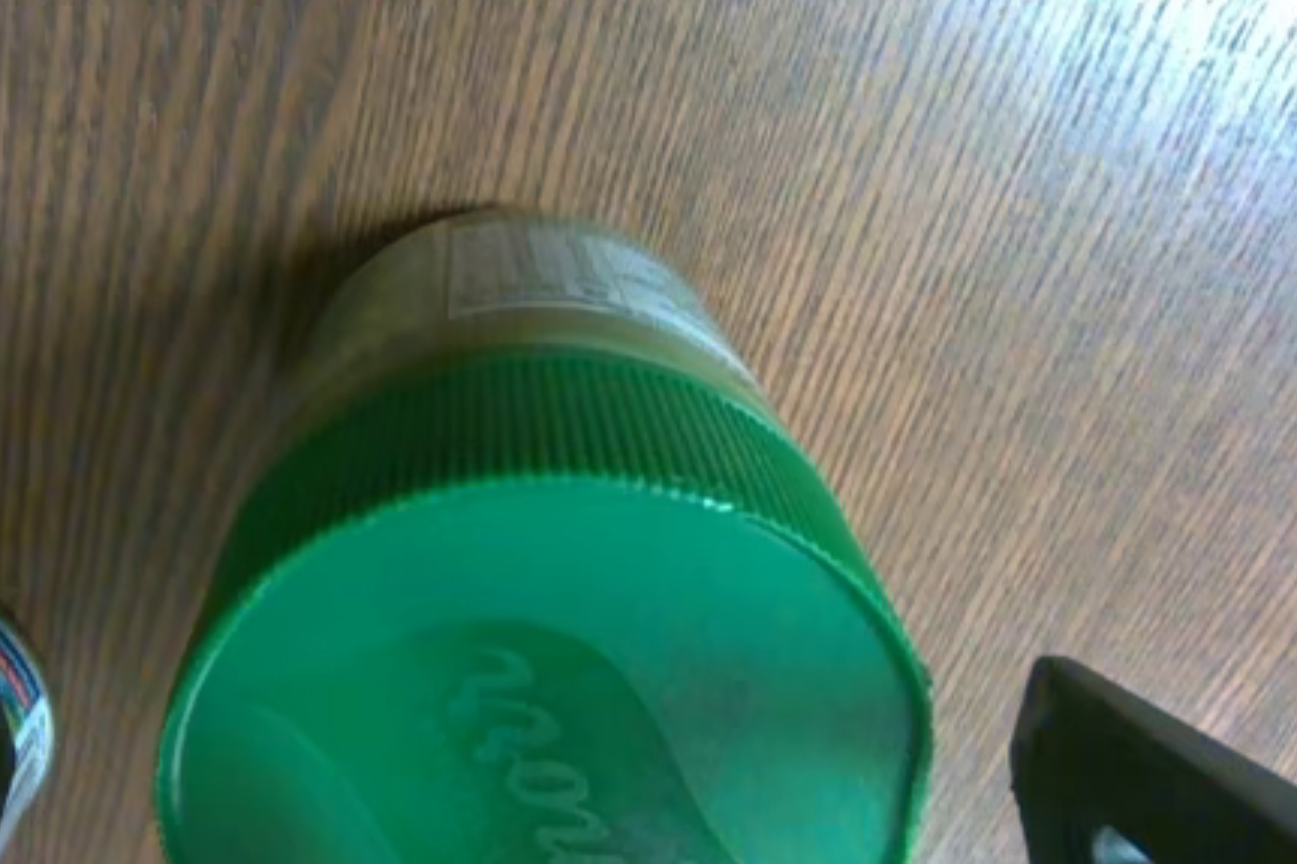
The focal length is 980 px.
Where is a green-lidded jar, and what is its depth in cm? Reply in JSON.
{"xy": [558, 681], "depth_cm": 7.6}
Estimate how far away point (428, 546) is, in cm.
7.1
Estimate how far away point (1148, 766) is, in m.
0.072
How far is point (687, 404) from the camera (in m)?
0.082
